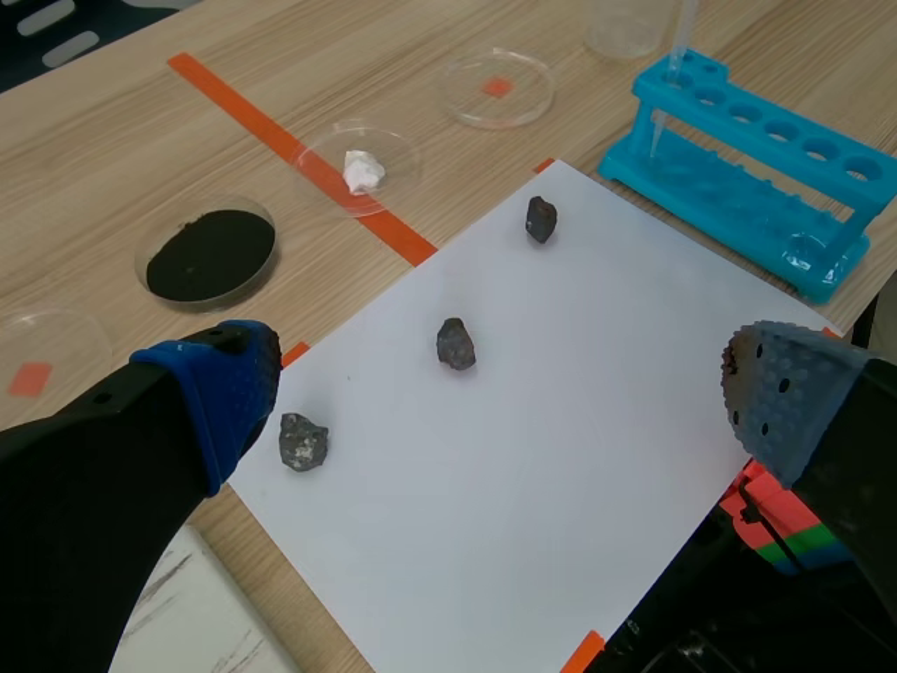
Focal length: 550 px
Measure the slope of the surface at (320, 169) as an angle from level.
About 0°.

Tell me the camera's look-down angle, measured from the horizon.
About 58°.

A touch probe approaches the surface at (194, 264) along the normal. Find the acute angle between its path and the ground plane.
About 88°.

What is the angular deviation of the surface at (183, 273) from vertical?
About 88°.

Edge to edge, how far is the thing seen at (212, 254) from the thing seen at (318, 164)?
About 2.9 centimeters.

